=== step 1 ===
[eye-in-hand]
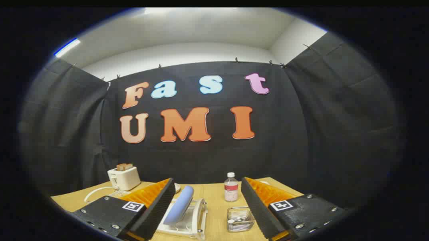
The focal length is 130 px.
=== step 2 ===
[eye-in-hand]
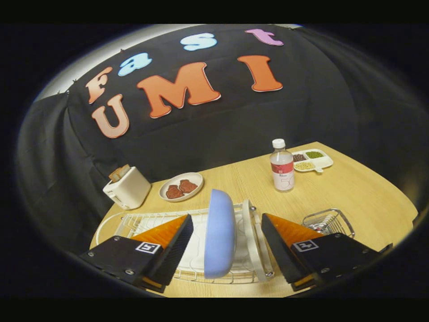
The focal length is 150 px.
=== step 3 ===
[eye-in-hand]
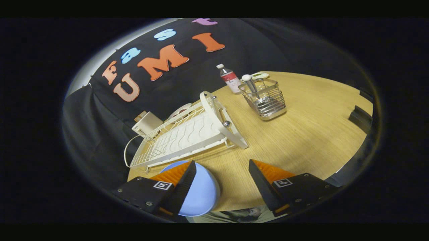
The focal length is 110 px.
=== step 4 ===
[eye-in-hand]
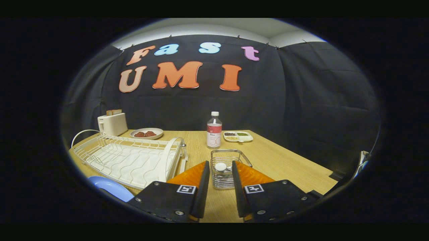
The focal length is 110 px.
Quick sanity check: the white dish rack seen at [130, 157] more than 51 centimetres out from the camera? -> no
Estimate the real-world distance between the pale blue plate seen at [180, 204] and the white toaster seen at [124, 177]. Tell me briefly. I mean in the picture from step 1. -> 50.9 centimetres
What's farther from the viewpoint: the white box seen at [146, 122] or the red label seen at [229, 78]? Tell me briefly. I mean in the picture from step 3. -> The white box, I'd say.
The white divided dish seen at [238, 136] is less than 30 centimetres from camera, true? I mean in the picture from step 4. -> no
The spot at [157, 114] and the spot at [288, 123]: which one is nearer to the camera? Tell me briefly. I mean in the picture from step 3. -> Closer: the spot at [288, 123]
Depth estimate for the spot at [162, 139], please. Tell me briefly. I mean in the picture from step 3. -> About 48.8 centimetres from the camera.
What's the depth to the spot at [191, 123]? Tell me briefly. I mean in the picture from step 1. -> Around 85.2 centimetres.
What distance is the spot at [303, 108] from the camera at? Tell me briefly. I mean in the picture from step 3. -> 22.9 centimetres, roughly.
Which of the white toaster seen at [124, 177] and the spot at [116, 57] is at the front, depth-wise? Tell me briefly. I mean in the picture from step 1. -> The nearer one is the white toaster seen at [124, 177].
